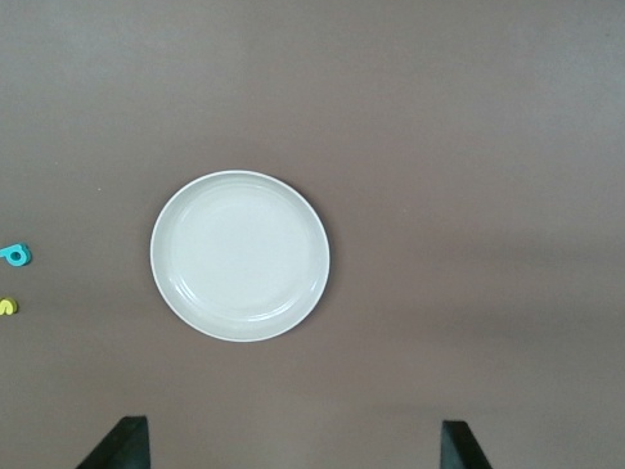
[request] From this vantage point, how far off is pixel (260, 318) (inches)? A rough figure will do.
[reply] 23 in
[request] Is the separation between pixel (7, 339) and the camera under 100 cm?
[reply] Yes
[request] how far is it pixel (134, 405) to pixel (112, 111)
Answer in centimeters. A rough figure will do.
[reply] 36 cm
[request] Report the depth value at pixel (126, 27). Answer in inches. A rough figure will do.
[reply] 21 in
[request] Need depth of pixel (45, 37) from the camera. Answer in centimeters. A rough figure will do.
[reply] 54 cm
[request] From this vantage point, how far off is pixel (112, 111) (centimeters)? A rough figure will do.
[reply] 55 cm
